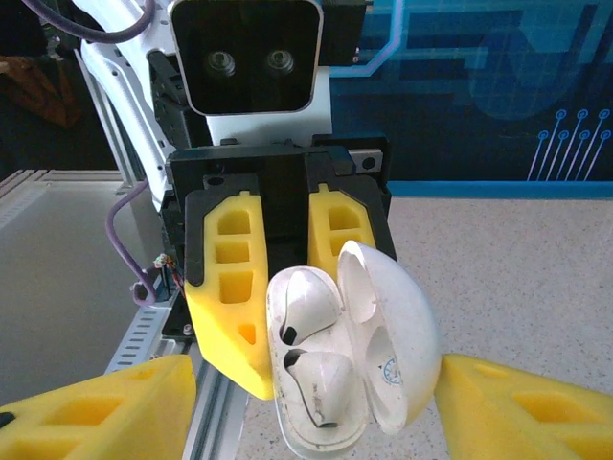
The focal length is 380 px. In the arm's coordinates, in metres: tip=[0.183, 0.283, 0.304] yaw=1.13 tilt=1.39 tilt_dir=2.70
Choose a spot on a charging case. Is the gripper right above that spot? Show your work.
Charging case: at (381, 326)
Going straight down, the gripper lands at: (313, 373)
Gap right in the picture ≈ 0.017 m
Gap up in the picture ≈ 0.002 m
Picture right, in the arm's axes = (cos(yaw), sin(yaw)) = (cos(1.13), sin(1.13)) = (0.427, 0.904)
Picture up, in the arm's axes = (-sin(yaw), cos(yaw)) = (-0.904, 0.427)
Move = gap right * picture right + gap up * picture up = 0.017 * (0.427, 0.904) + 0.002 * (-0.904, 0.427) = (0.005, 0.016) m
New position = tip + move = (0.183, 0.283) + (0.005, 0.016) = (0.188, 0.299) m
Length of the move = sqrt(0.005^2 + 0.016^2) = 0.017 m
Lined up (within 0.02 m)? 0.017 < 0.02, so yes
